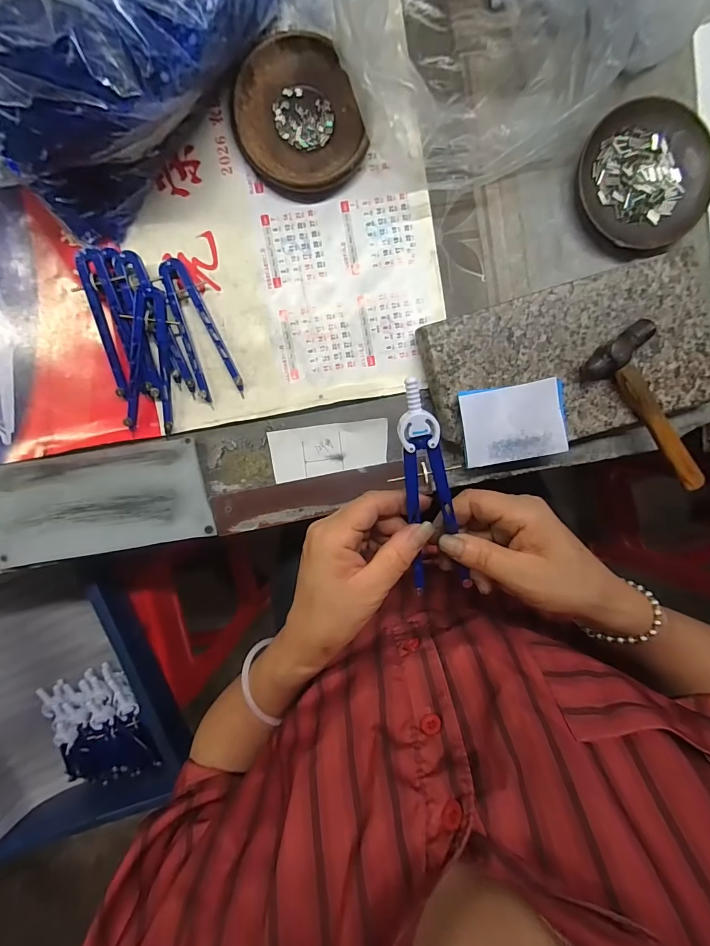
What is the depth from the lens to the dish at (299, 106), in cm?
32.5
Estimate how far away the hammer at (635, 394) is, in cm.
33.4
